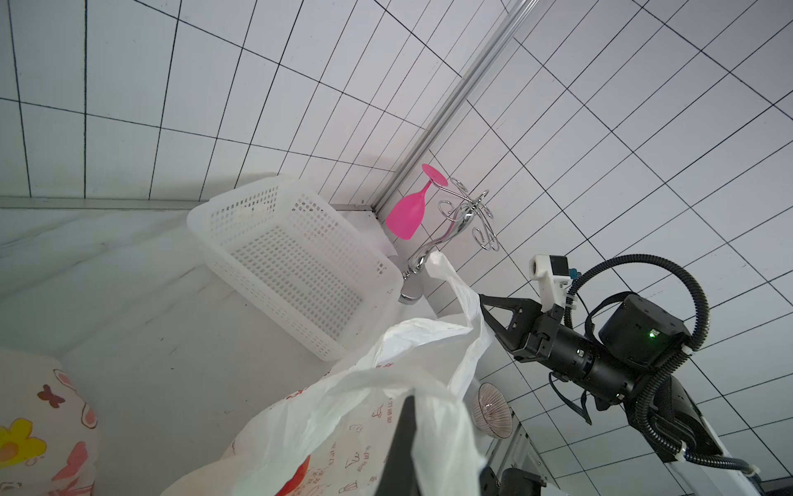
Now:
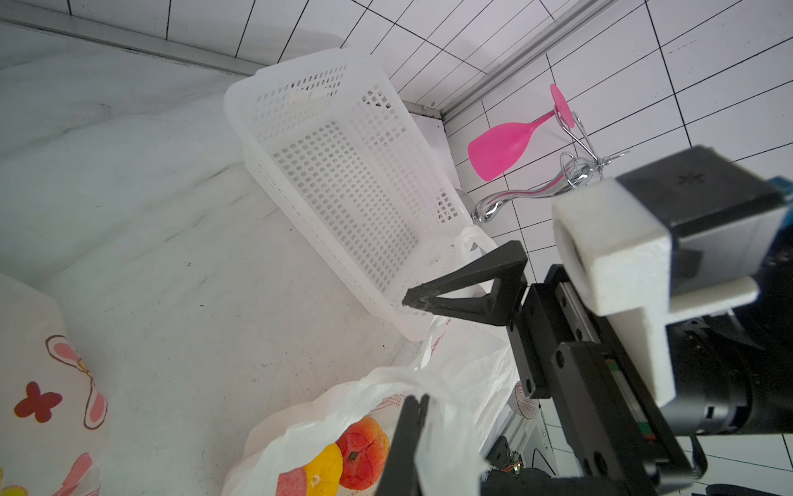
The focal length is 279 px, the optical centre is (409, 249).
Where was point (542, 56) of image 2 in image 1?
[426, 151]
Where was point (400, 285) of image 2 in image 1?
[348, 334]
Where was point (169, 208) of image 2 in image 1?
[148, 302]
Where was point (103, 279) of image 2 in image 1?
[94, 356]
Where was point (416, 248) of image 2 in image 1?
[361, 305]
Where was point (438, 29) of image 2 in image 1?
[343, 152]
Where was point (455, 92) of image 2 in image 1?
[376, 190]
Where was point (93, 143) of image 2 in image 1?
[95, 267]
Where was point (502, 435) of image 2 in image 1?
[488, 466]
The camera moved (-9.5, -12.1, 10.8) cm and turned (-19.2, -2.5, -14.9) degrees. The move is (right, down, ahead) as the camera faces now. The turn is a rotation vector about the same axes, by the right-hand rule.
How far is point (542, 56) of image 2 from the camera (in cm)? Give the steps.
In image 1: (426, 151)
Lens distortion: small, but non-square pixels can throw off triangulation
Estimated depth: about 59.8 cm
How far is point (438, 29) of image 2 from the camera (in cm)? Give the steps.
In image 1: (343, 152)
Lens distortion: small, but non-square pixels can throw off triangulation
Estimated depth: about 47.5 cm
